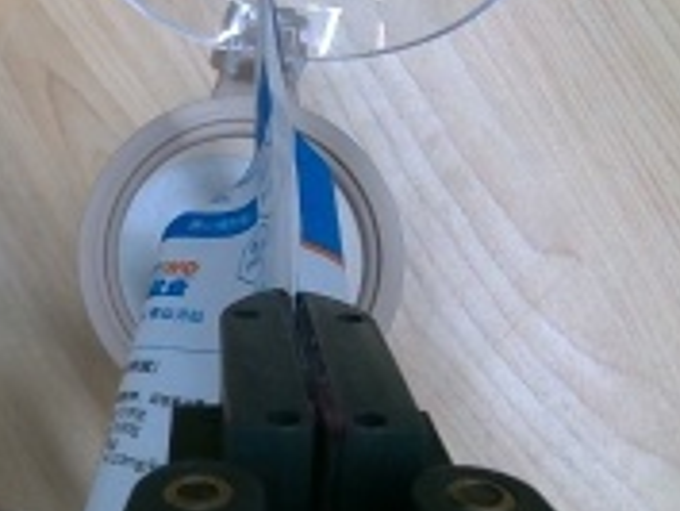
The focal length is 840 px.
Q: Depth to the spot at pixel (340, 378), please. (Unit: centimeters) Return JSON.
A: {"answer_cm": 9.3}
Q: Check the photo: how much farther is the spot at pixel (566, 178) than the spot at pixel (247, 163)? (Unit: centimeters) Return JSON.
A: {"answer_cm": 11.9}
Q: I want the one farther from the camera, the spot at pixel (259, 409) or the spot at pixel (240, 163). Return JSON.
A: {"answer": "spot at pixel (240, 163)"}
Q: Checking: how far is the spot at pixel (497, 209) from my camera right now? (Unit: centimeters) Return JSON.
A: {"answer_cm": 31.6}
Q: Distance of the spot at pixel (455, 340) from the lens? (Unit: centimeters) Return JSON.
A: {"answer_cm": 30.8}
